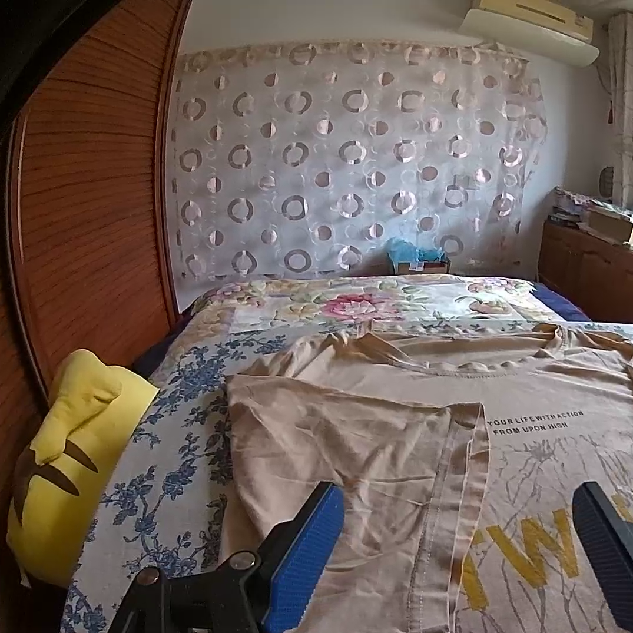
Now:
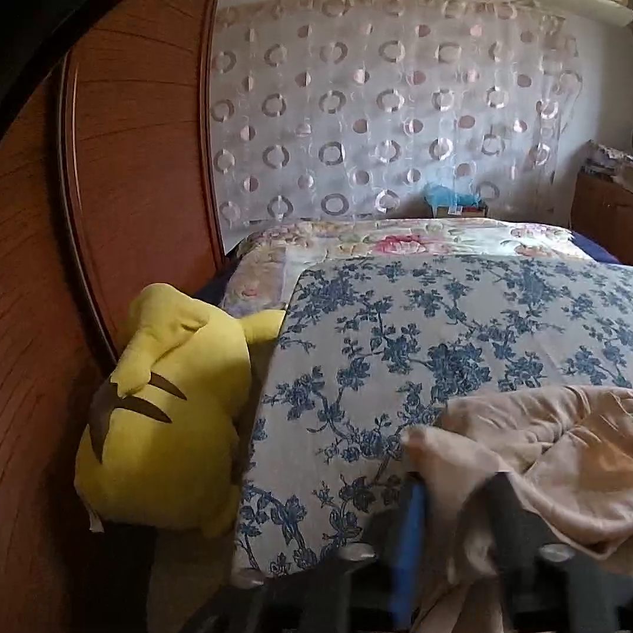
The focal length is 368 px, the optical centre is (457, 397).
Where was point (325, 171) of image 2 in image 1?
[288, 225]
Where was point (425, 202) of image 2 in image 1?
[387, 258]
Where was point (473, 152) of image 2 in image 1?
[436, 204]
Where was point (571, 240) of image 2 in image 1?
[532, 293]
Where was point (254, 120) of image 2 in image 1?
[221, 171]
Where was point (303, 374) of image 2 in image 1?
[139, 475]
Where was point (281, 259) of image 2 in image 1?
[228, 320]
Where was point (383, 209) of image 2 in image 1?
[345, 266]
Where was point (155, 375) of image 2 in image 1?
[70, 445]
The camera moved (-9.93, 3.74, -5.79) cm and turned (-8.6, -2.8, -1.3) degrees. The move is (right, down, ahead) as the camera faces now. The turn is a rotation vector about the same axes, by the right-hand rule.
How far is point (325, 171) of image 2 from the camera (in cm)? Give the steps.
Same point in image 1: (288, 225)
Lens distortion: too large to triangulate
Estimated depth ≈ 165.1 cm
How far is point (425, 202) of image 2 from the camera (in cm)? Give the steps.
Same point in image 1: (387, 258)
Lens distortion: too large to triangulate
Estimated depth ≈ 194.2 cm
